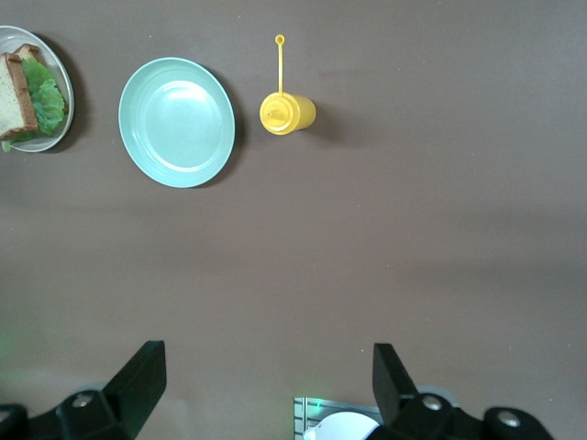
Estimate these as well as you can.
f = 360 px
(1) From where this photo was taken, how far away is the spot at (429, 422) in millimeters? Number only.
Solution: 96
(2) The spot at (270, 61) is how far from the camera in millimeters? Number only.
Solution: 524
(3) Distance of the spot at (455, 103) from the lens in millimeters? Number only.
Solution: 489
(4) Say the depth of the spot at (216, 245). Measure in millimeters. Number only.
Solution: 630
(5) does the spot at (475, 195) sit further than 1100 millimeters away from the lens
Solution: nope
